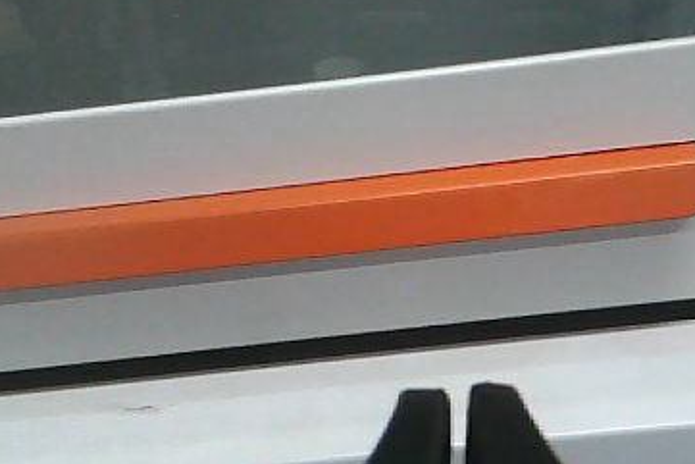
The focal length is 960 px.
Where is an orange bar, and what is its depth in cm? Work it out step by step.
Location: (634, 183)
Edges: (270, 189), (278, 260)
Size in the image = sqrt((278 - 270)^2 + (260 - 189)^2) = 71 px
Physical size: about 2.7 cm
Depth = focal length * physical size / size in the image = 960 * 2.7 / 71 = 36.5 cm
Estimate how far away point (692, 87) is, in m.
0.352
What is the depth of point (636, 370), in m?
0.359
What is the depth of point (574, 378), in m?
0.360
